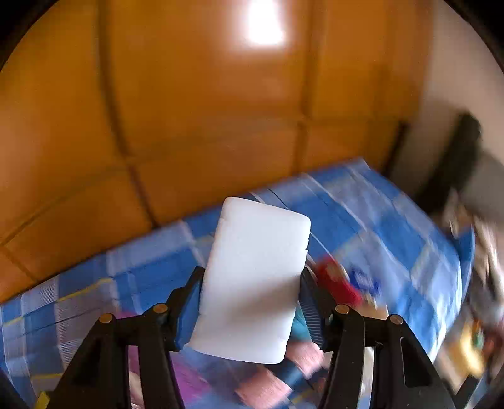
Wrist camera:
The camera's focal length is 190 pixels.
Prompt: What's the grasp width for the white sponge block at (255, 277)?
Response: Roughly 58 mm

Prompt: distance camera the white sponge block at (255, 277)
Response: Roughly 112 mm

